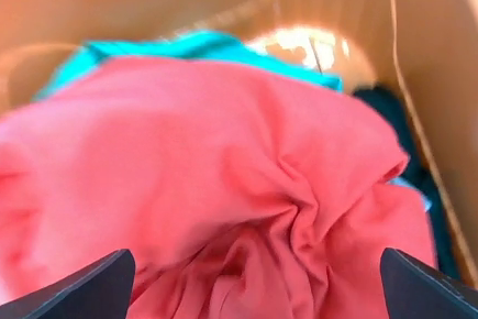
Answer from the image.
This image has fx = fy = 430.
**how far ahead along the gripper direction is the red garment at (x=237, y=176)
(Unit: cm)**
4.9 centimeters

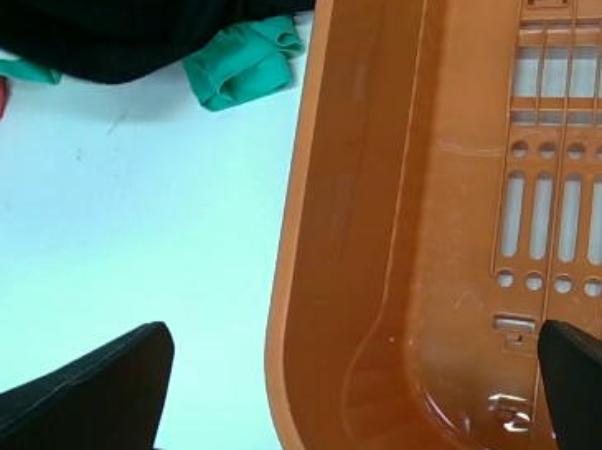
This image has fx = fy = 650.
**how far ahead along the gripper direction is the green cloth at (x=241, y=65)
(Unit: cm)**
30.7 centimeters

